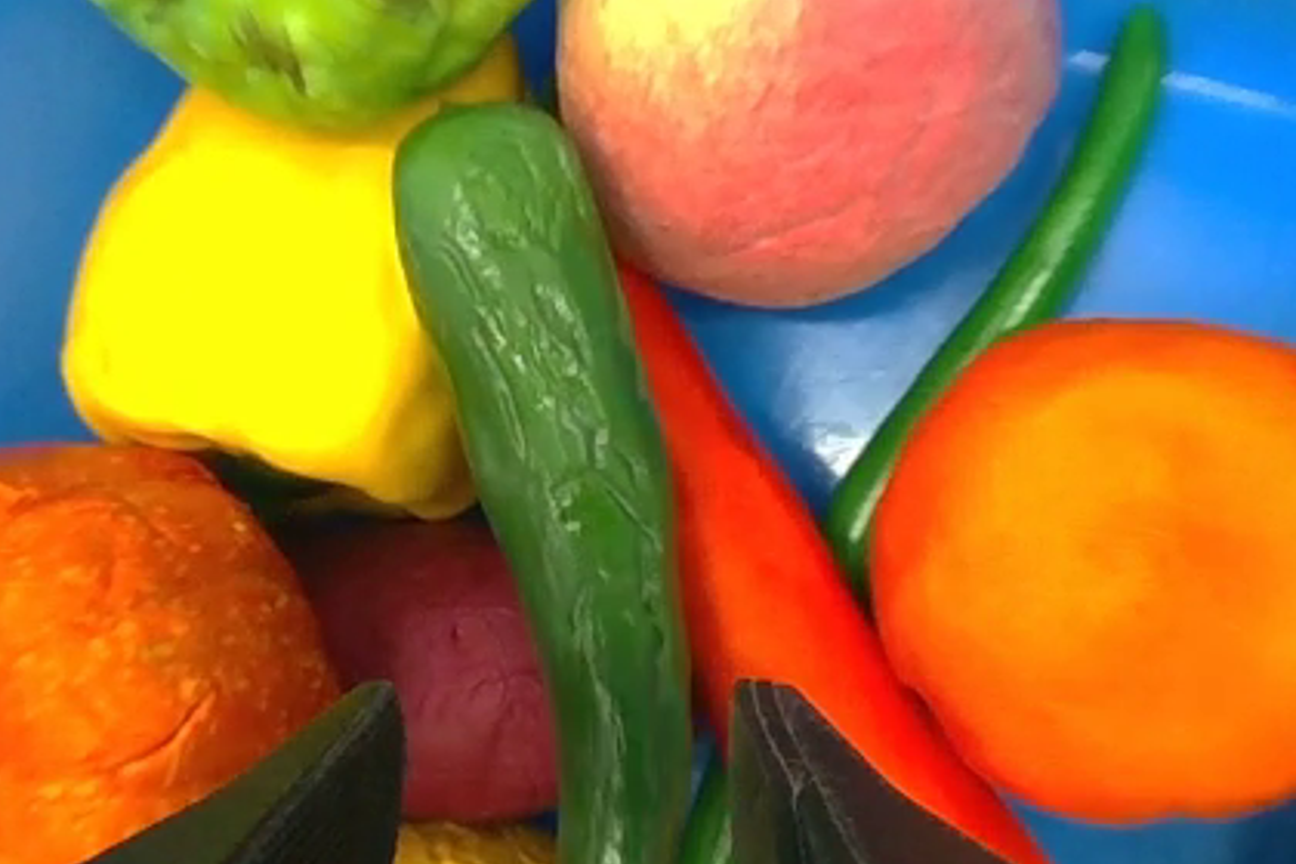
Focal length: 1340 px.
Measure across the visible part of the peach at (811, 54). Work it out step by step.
True size ~ 7.1 cm
Edge pixels: (556, 70), (1055, 39)
Size in pixels = sqrt((1055 - 556)**2 + (70 - 39)**2) = 500 px
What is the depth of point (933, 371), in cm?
21.5
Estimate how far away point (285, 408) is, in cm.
19.7
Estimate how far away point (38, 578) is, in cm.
17.4
